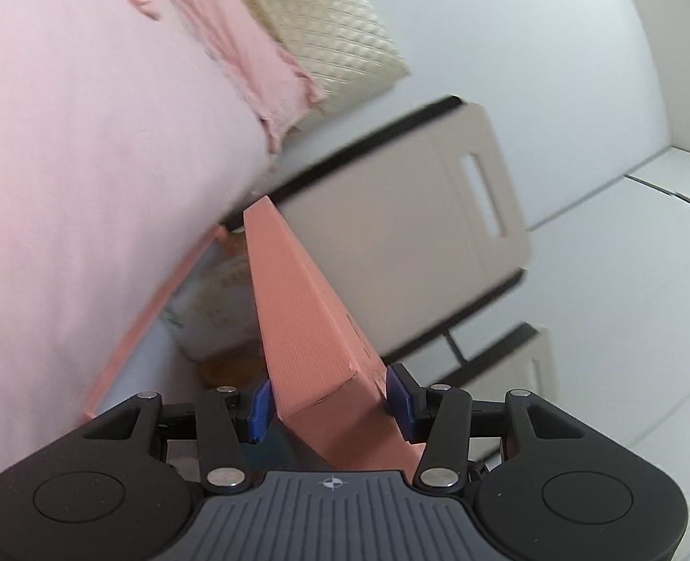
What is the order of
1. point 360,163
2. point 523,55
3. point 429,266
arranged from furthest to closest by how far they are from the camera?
point 523,55
point 429,266
point 360,163

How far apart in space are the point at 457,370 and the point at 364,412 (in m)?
0.564

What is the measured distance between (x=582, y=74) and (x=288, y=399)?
6.154 ft

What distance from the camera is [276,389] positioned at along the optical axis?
12.7 centimetres

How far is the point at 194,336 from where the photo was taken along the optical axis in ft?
1.291

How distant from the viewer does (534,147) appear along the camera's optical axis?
1.347 m

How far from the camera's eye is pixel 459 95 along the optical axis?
1225mm

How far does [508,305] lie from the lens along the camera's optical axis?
4.116 feet

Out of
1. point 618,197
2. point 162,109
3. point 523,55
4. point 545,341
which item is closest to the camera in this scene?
point 162,109

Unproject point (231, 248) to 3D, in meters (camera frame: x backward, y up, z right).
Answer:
(-0.400, 0.037, -0.129)

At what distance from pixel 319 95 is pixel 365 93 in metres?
0.187

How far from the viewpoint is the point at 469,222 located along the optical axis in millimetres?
524

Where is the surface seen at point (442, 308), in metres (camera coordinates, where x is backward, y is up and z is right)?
(-0.566, -0.044, 0.157)

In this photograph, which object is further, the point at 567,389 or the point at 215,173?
the point at 567,389

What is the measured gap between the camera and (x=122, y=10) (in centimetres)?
21.9

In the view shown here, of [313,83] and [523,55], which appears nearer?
[313,83]

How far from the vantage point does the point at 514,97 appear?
124.7 cm

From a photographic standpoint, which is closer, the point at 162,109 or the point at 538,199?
the point at 162,109

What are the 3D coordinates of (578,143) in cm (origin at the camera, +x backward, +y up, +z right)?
(-135.2, 64.3, 109.7)

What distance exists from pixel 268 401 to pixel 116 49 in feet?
0.830

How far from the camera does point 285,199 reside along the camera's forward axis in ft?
1.502

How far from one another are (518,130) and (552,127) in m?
0.204

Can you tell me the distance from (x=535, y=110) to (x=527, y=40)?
1.044ft
